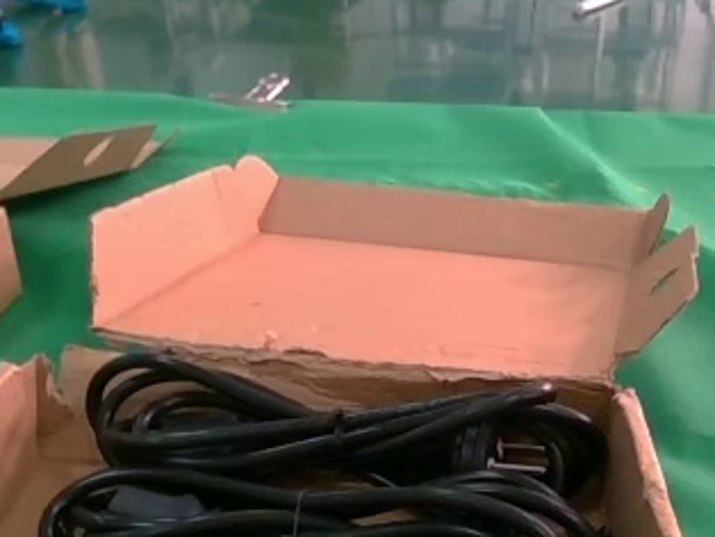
> The spot at pixel x=272, y=337 vs the spot at pixel x=181, y=73: is the first one nearer the camera?
yes
> i need the depth for the spot at pixel x=679, y=19
I need it in m. Tell me briefly.
Looks like 3.378m.
> how much further back is the spot at pixel x=602, y=48 compared to the spot at pixel x=365, y=410
I need it in m. Tell me briefly.
Just about 2.822m.
> From where this photo was taken, how far away is the spot at pixel x=297, y=337? I need it in m. Answer in a sentence.
I'd say 0.406m.
> Can you tell how far the spot at pixel x=37, y=387 is from the camera? I need it in m. Tell me briefly.
About 0.371m from the camera.
> Tell me how far it is between the spot at pixel x=602, y=48 and the spot at pixel x=679, y=19. I need it in m. Tell me briefly.
Around 0.467m.
> distance the spot at pixel x=365, y=410 and the spot at pixel x=181, y=73
I need it in m. Tell me briefly.
Roughly 2.998m.
